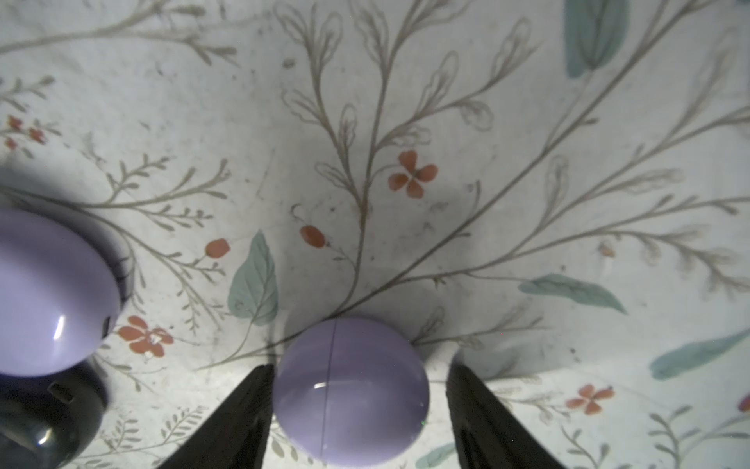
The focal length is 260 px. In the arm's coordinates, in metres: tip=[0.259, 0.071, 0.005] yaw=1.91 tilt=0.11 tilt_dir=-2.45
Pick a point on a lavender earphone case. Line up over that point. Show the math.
Lavender earphone case: at (350, 389)
Spot straight below the gripper: (365, 380)
Gap right in the picture ≈ -0.003 m
Gap up in the picture ≈ 0.017 m (measured in the arm's xy plane; from this camera angle, the point appears below the landing spot)
Picture right, in the arm's axes = (cos(yaw), sin(yaw)) = (cos(1.91), sin(1.91)) = (-0.333, 0.943)
Picture up, in the arm's axes = (-sin(yaw), cos(yaw)) = (-0.943, -0.333)
Move = gap right × picture right + gap up × picture up = -0.003 × (-0.333, 0.943) + 0.017 × (-0.943, -0.333) = (-0.015, -0.008) m
New position = tip + move = (0.259, 0.071) + (-0.015, -0.008) = (0.244, 0.063) m
Distance to move = √((-0.015)² + (-0.008)²) = 0.017 m
Lined up to begin with (within 0.02 m)? 0.017 < 0.02, so yes
